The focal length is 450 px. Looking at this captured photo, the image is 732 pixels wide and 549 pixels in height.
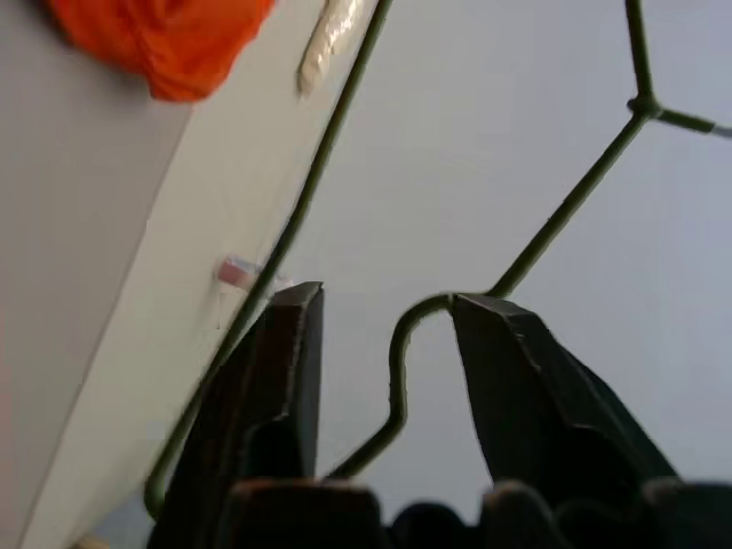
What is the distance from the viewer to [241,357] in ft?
0.228

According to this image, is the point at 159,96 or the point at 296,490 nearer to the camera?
the point at 296,490

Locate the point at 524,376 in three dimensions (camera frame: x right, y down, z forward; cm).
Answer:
(2.5, 1.6, 7.0)

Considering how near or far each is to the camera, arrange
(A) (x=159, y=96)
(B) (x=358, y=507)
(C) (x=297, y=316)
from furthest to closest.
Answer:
(A) (x=159, y=96)
(C) (x=297, y=316)
(B) (x=358, y=507)

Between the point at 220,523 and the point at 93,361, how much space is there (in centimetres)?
24.9

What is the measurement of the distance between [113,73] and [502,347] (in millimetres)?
189

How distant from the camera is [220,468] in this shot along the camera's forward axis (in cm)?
6.4

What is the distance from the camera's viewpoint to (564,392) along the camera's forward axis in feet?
0.214

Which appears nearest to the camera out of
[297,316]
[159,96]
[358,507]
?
[358,507]

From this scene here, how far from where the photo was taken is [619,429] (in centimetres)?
6.3

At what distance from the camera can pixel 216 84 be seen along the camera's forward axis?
0.676 feet

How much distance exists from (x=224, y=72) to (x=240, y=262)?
27.3 centimetres

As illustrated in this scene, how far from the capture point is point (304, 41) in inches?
16.74

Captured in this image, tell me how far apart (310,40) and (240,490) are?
0.462 m

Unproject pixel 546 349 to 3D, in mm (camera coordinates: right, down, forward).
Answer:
(30, 12, 72)

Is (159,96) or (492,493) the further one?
(159,96)

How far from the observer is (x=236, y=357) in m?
0.070

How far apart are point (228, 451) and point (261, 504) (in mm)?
13

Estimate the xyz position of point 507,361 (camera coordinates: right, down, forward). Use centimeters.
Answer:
(2.4, 1.5, 7.5)

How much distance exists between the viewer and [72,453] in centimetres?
29.3

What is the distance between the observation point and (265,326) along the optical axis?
0.245ft

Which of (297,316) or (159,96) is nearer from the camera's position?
(297,316)
